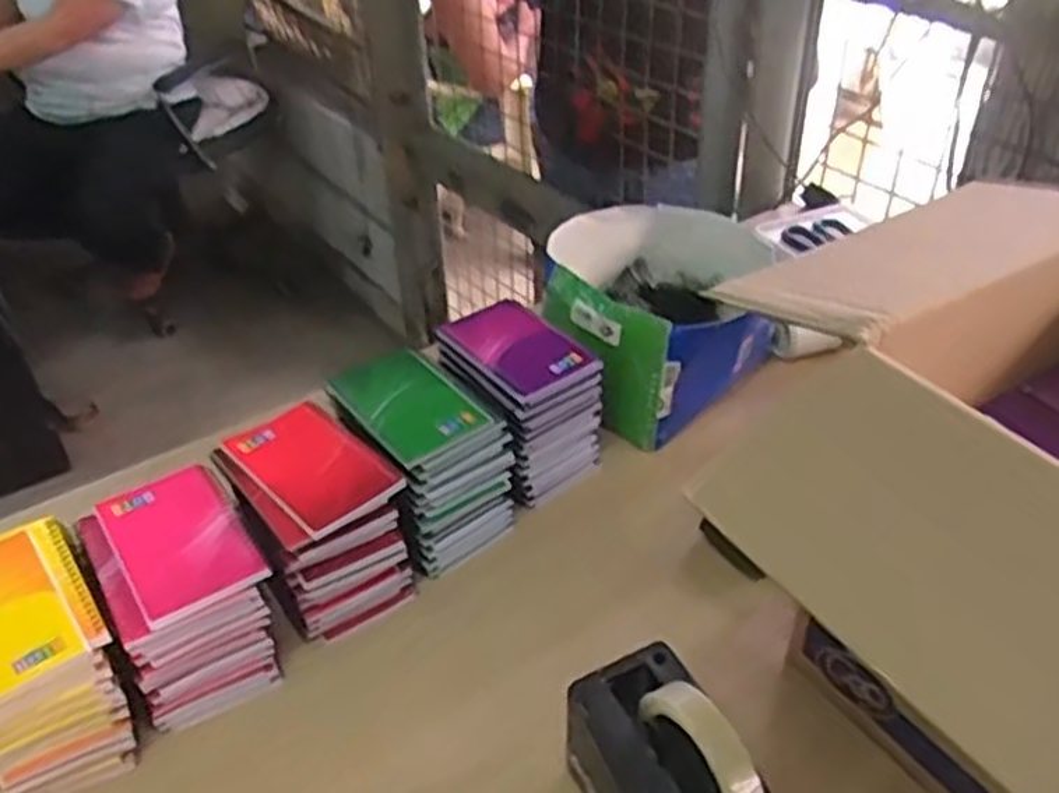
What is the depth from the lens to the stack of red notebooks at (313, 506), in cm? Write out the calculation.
Edge pixels: (279, 413), (378, 616)
True size across the view ~ 17.7 cm
Size in the image = sqrt((378 - 279)**2 + (616 - 413)**2) = 226 px
Focal length ~ 950 px
Depth = focal length * true size / size in the image = 950 * 17.7 / 226 = 74.4 cm
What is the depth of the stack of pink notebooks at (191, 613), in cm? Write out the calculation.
Edge pixels: (145, 483), (235, 706)
True size across the view ~ 17.3 cm
Size in the image = sqrt((235 - 145)**2 + (706 - 483)**2) = 240 px
Depth = focal length * true size / size in the image = 950 * 17.3 / 240 = 68.5 cm
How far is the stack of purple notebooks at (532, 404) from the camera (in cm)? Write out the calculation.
Edge pixels: (488, 305), (581, 475)
True size across the view ~ 17.6 cm
Size in the image = sqrt((581 - 488)**2 + (475 - 305)**2) = 194 px
Depth = focal length * true size / size in the image = 950 * 17.6 / 194 = 86.2 cm
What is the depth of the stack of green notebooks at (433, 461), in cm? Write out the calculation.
Edge pixels: (386, 354), (484, 547)
True size across the view ~ 18.1 cm
Size in the image = sqrt((484 - 386)**2 + (547 - 354)**2) = 216 px
Depth = focal length * true size / size in the image = 950 * 18.1 / 216 = 79.6 cm
